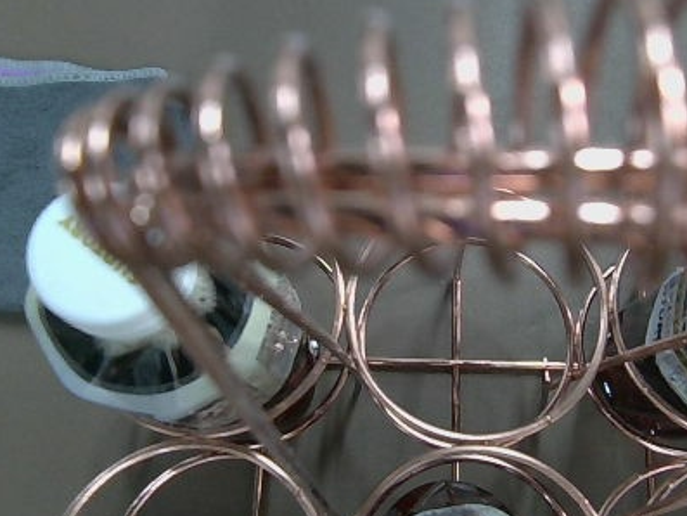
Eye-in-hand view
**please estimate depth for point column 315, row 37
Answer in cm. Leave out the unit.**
42.2

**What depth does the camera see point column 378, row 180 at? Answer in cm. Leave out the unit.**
8.3

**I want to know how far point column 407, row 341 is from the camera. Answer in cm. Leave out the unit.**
37.5

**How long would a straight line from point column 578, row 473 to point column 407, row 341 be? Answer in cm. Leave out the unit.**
9.8

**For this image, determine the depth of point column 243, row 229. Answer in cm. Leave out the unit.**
8.5

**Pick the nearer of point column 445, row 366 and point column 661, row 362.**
point column 661, row 362

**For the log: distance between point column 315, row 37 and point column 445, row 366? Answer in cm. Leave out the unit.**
18.3

